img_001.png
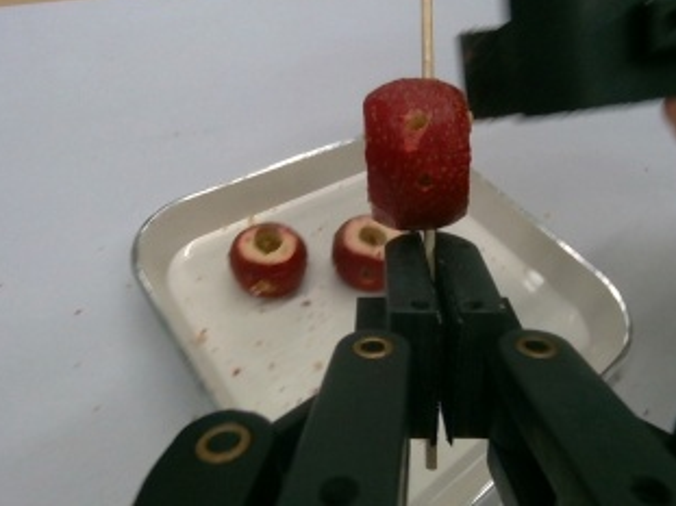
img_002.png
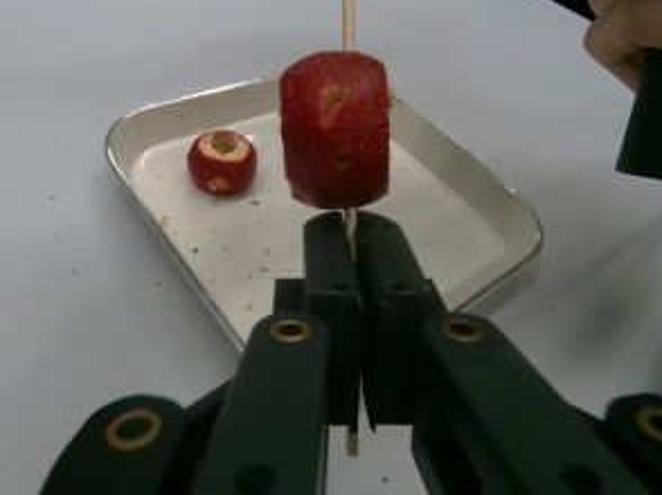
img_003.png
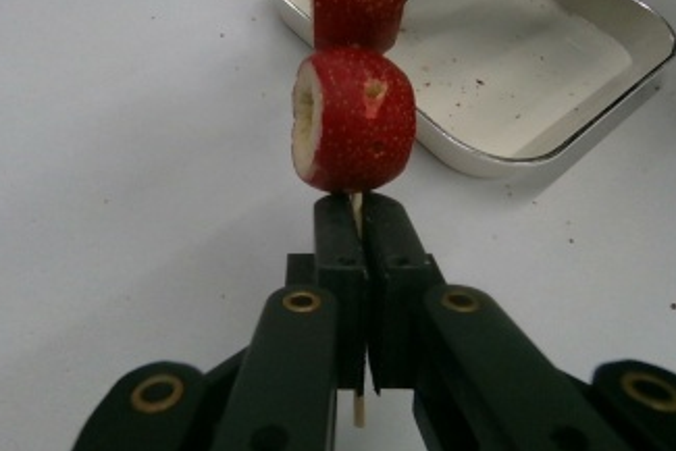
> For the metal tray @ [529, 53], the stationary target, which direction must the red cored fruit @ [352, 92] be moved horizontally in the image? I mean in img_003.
right
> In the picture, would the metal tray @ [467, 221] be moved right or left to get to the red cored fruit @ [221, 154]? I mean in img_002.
left
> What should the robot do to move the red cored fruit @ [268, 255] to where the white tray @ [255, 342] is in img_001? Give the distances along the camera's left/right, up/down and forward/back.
left 0.4 cm, down 3.1 cm, back 0.5 cm
